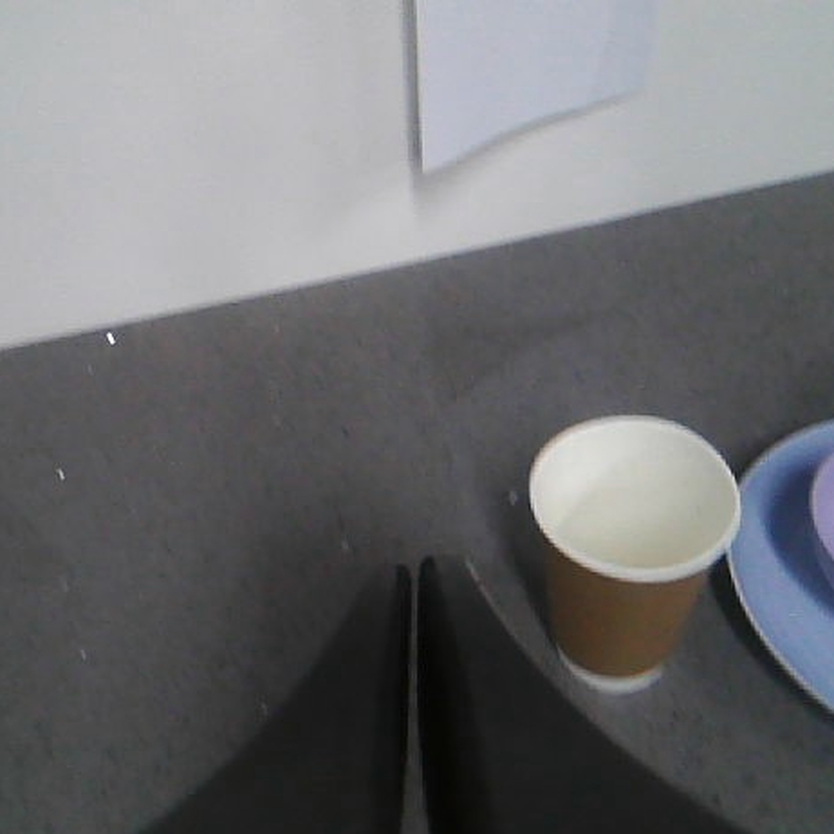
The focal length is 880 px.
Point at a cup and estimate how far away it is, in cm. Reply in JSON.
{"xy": [634, 497], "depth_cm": 42.3}
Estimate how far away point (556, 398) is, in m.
0.599
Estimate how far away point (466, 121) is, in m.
0.589
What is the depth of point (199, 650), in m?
0.489
